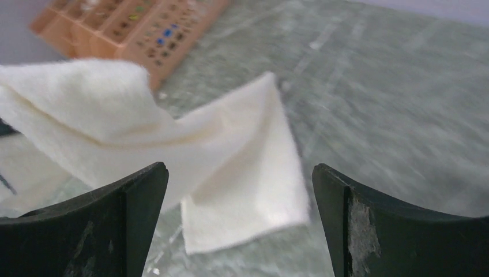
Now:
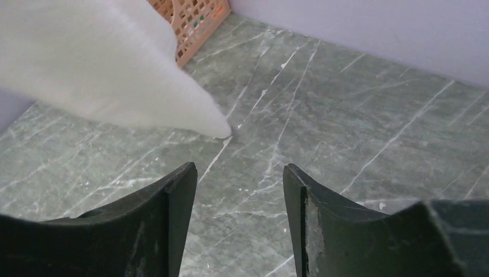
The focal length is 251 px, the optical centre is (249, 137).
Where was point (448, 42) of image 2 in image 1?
out of view
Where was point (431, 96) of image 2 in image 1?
out of view
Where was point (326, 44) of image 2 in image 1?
[380, 11]
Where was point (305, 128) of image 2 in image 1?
[347, 140]
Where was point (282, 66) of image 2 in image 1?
[312, 45]
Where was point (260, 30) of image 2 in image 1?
[284, 0]
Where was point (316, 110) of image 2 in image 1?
[364, 111]
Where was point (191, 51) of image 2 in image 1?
[195, 32]
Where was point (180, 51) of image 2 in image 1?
[180, 33]
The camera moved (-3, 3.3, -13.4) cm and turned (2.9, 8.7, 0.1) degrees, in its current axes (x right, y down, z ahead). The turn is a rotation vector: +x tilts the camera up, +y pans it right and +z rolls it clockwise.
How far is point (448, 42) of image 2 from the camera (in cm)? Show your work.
Match in image 1: out of view, so can't triangulate
Estimated depth: about 37.7 cm
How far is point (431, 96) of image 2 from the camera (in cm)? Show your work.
Match in image 1: out of view, so can't triangulate
Estimated depth: about 40.7 cm
